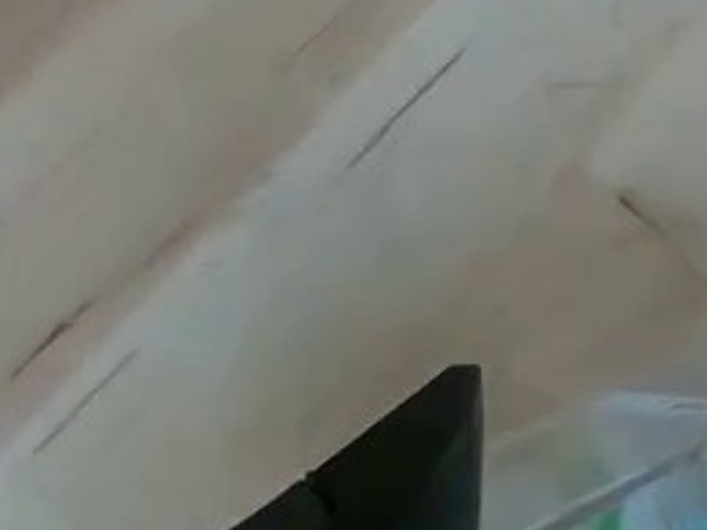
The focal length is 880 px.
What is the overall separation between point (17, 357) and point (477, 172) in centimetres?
9.0

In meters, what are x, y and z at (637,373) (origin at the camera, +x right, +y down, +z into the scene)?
(0.058, 0.022, 0.175)

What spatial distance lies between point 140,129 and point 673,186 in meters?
0.106

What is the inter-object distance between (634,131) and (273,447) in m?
0.096

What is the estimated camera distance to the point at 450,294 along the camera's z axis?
6.91 inches

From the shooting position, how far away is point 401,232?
177mm

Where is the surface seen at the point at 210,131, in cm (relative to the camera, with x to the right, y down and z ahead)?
(-2.6, -2.5, 17.7)

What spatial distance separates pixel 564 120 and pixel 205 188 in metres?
0.072

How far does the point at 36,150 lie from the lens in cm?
17.7

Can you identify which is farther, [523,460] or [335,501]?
[523,460]

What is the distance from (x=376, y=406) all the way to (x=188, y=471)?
0.116 ft

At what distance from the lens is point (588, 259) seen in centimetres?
17.7

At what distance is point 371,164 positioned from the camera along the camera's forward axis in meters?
0.177

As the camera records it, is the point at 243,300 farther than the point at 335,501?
Yes

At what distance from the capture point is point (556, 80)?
180 mm

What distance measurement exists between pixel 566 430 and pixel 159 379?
0.078 metres

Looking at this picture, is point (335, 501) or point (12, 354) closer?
point (335, 501)

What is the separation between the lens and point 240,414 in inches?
6.82

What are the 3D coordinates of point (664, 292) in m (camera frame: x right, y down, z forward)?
(0.064, 0.006, 0.176)

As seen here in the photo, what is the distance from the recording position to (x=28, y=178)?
6.94 inches

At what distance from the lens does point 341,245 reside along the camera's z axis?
0.578 feet
